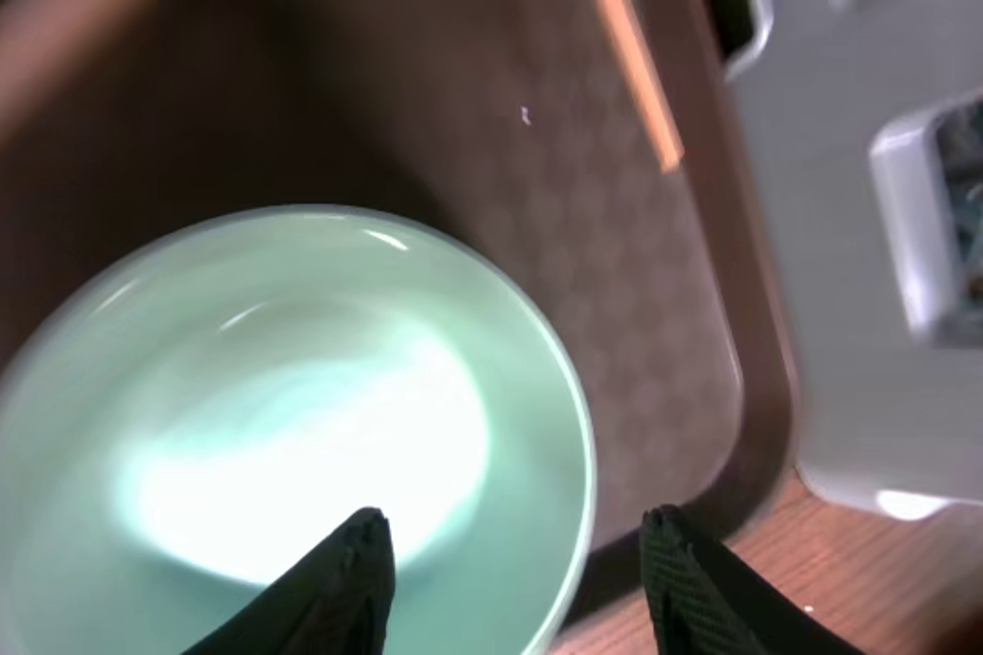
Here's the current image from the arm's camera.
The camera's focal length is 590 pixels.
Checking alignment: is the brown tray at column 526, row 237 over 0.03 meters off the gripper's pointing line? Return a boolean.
false
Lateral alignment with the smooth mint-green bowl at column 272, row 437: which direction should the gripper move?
left
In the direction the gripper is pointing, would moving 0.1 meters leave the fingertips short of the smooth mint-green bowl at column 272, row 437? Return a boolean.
false
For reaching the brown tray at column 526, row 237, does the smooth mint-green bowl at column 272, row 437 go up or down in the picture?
up
